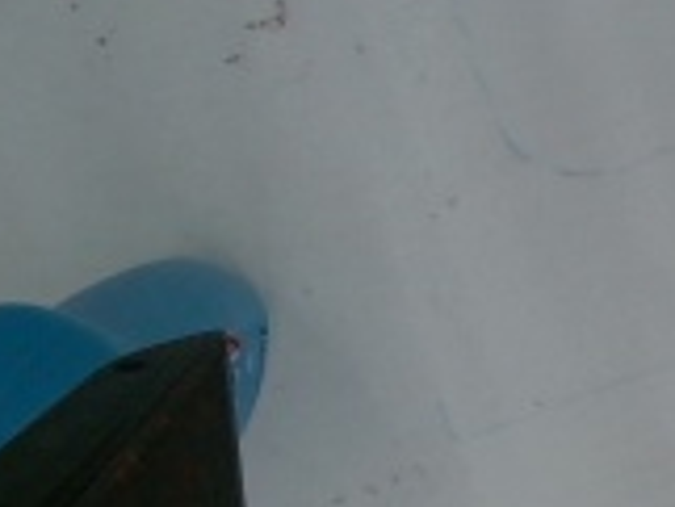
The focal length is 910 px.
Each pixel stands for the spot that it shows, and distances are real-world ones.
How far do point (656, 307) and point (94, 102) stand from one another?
0.20m

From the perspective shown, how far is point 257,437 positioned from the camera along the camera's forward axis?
0.33m

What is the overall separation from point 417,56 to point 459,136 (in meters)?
0.03

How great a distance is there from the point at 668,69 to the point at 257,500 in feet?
0.69

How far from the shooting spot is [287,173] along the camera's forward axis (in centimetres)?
32.2

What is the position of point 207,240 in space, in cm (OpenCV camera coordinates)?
(-4.2, -0.4, 32.5)

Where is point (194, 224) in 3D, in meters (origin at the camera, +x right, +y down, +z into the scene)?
(-0.046, -0.009, 0.325)

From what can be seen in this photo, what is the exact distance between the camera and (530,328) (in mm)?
317

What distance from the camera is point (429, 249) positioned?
1.047ft

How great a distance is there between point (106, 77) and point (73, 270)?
0.07 meters

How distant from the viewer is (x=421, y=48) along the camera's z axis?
1.038 ft

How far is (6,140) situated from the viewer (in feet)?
1.08

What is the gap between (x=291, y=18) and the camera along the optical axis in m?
0.32

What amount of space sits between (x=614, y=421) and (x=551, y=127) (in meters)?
0.11

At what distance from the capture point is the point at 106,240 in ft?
1.08

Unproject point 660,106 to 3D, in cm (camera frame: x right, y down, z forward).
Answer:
(11.3, -5.2, 31.0)

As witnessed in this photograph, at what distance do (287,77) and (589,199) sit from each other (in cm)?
11.0

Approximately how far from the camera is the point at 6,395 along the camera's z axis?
7.49 inches
